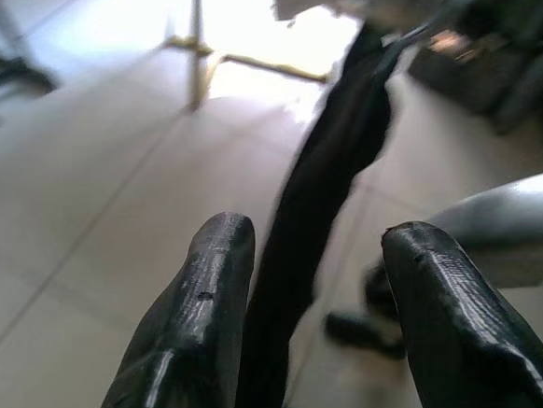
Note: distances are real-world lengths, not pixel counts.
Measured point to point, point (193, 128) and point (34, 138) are 398 mm apart.
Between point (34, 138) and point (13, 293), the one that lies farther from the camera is point (34, 138).
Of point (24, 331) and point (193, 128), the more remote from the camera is point (193, 128).
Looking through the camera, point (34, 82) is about 1060 mm away.
